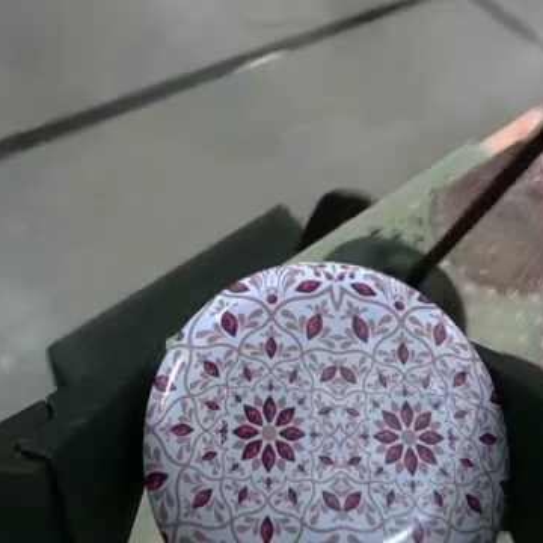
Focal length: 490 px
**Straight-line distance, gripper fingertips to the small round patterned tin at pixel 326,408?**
approx. 3cm

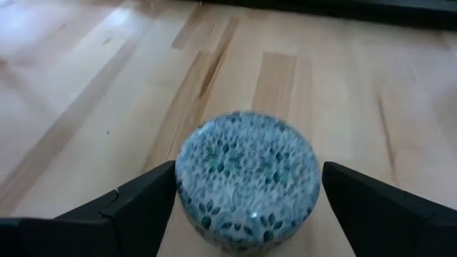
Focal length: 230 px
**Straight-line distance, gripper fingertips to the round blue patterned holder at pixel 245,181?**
approx. 2cm

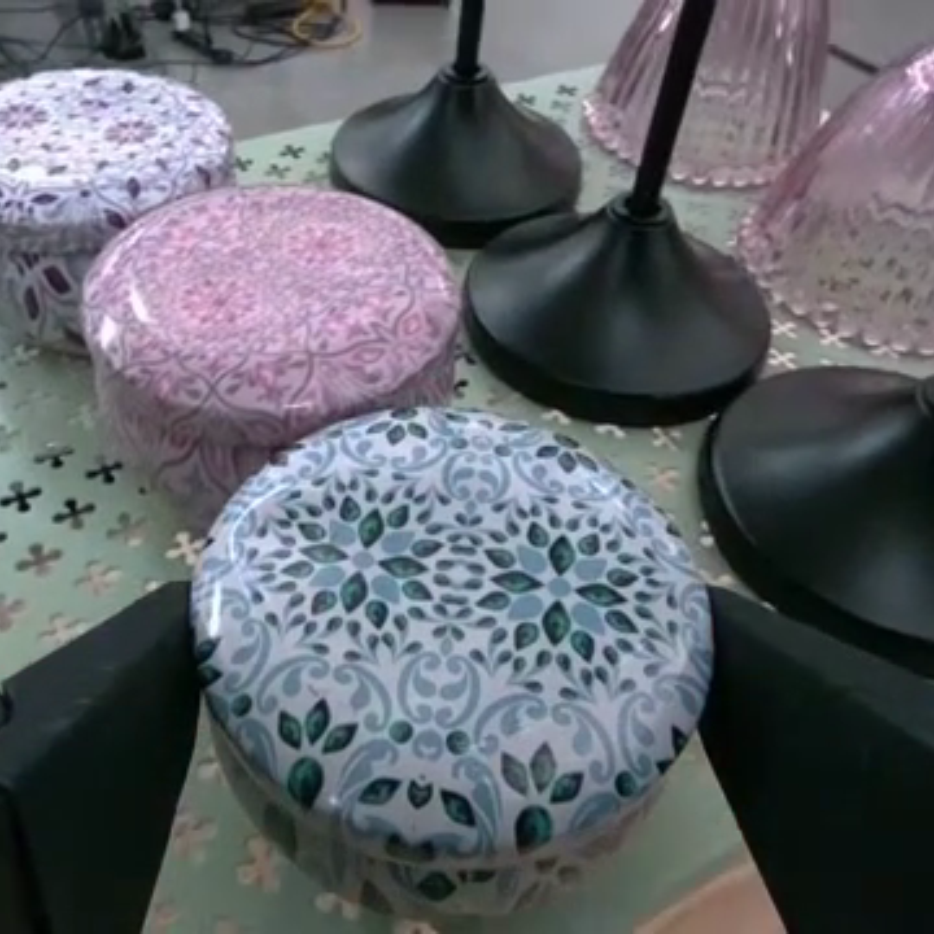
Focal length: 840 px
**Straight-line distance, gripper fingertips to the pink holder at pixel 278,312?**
approx. 6cm

